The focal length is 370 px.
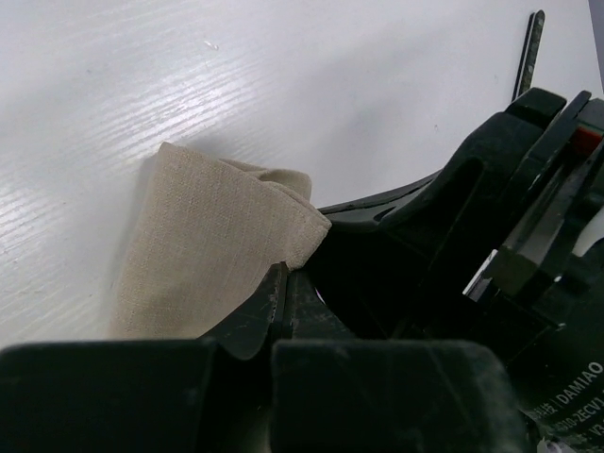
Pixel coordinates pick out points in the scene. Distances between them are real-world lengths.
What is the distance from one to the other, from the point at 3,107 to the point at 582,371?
0.709 feet

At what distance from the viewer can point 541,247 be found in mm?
65

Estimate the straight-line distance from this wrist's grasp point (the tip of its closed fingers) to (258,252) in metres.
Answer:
0.015

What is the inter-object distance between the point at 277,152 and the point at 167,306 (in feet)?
0.349

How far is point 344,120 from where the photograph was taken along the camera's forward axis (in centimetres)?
24.2

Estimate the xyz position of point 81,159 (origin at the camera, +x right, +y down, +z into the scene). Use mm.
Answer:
(-102, -33, 167)

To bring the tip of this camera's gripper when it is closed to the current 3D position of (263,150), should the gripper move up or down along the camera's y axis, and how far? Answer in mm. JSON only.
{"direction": "up", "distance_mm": 63}

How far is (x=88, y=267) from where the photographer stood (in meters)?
0.172

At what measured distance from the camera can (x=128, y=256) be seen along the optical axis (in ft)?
0.533

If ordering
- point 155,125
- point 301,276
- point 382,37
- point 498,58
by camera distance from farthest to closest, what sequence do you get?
point 498,58 > point 382,37 > point 155,125 > point 301,276

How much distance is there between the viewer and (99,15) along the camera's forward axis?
166mm

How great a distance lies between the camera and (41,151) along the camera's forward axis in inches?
6.25

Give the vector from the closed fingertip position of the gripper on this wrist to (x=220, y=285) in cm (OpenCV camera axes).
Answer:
(-3.1, 0.7, 1.2)

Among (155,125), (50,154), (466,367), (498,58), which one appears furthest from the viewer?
(498,58)

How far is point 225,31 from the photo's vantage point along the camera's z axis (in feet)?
0.644

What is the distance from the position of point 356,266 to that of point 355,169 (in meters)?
0.129

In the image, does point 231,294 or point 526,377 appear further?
point 231,294

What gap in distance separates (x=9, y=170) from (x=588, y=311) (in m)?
0.206

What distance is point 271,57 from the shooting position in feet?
0.694

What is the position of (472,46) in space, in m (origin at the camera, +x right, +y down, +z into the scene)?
(0.139, -0.154, 0.303)

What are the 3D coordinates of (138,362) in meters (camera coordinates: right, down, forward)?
(-0.015, 0.012, 0.032)

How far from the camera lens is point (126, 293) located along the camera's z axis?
0.165 m

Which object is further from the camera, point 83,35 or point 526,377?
point 83,35

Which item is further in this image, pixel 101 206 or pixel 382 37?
pixel 382 37

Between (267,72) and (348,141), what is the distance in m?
0.068

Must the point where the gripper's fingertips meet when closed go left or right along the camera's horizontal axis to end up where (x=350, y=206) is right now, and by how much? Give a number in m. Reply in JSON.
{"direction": "right", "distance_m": 0.025}

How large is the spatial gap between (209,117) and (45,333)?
12.9cm
